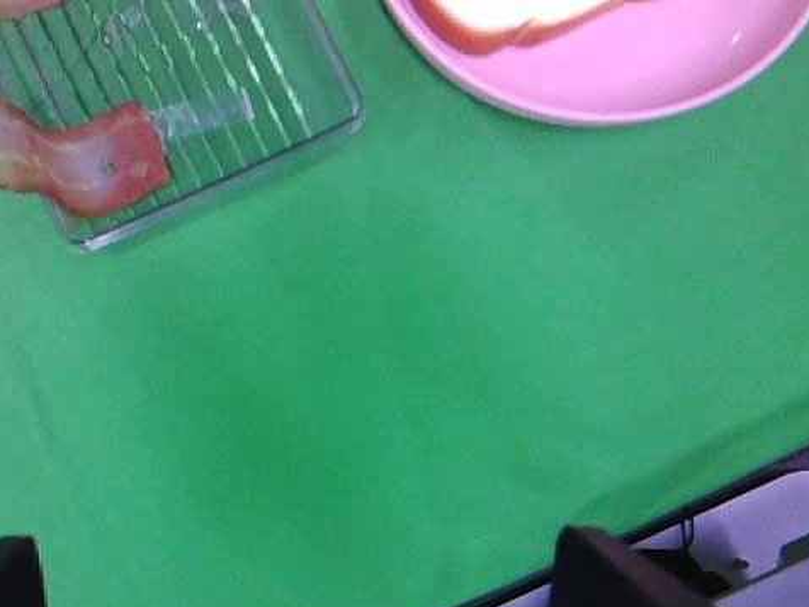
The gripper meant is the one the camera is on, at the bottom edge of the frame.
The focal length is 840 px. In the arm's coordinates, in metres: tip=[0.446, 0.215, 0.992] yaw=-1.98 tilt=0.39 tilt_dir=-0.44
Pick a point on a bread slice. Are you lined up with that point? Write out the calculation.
Bread slice: at (480, 34)
Going straight down, the gripper lands at: (275, 455)
Gap right in the image ≈ 0.087 m
Gap up in the image ≈ 0.187 m
Image right, in the arm's axes = (cos(yaw), sin(yaw)) = (cos(-1.98), sin(-1.98)) = (-0.398, -0.917)
Image up, in the arm's axes = (-sin(yaw), cos(yaw)) = (0.917, -0.398)
Move = gap right × image right + gap up × image up = 0.087 × (-0.398, -0.917) + 0.187 × (0.917, -0.398) = (0.137, -0.154) m
Target = tip + move = (0.446, 0.215) + (0.137, -0.154) = (0.583, 0.061) m
Length of the move = √(0.137² + (-0.154)²) = 0.206 m
Lined up (within 0.02 m)? 0.206 ≥ 0.02, so no
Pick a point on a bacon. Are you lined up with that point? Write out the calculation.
Bacon: at (96, 169)
Going straight down, the gripper lands at: (275, 455)
Gap right in the image ≈ -0.082 m
Gap up in the image ≈ 0.127 m
Image right, in the arm's axes = (cos(yaw), sin(yaw)) = (cos(-1.98), sin(-1.98)) = (-0.398, -0.917)
Image up, in the arm's axes = (-sin(yaw), cos(yaw)) = (0.917, -0.398)
Move = gap right × image right + gap up × image up = -0.082 × (-0.398, -0.917) + 0.127 × (0.917, -0.398) = (0.149, 0.025) m
Target = tip + move = (0.446, 0.215) + (0.149, 0.025) = (0.595, 0.240) m
Length of the move = √(0.149² + 0.025²) = 0.151 m
Lined up (within 0.02 m)? 0.151 ≥ 0.02, so no
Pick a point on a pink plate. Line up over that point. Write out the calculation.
Pink plate: at (650, 58)
Going straight down, the gripper lands at: (275, 455)
Gap right in the image ≈ 0.169 m
Gap up in the image ≈ 0.186 m
Image right, in the arm's axes = (cos(yaw), sin(yaw)) = (cos(-1.98), sin(-1.98)) = (-0.398, -0.917)
Image up, in the arm's axes = (-sin(yaw), cos(yaw)) = (0.917, -0.398)
Move = gap right × image right + gap up × image up = 0.169 × (-0.398, -0.917) + 0.186 × (0.917, -0.398) = (0.103, -0.229) m
Target = tip + move = (0.446, 0.215) + (0.103, -0.229) = (0.549, -0.014) m
Length of the move = √(0.103² + (-0.229)²) = 0.251 m
Lined up before moving (within 0.02 m)? 0.251 ≥ 0.02, so no
